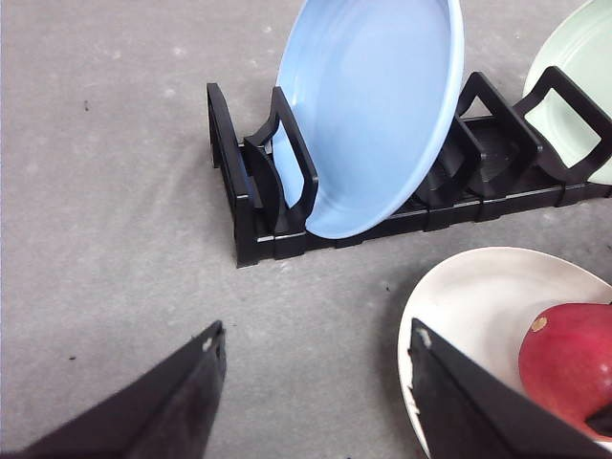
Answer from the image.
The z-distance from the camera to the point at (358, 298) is 0.33 m.
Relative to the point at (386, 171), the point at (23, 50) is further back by 0.17 m.
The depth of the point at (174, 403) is 0.09 m.
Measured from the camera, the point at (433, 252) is 0.36 m away.
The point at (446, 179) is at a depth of 0.38 m.
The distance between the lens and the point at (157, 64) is 0.47 m.
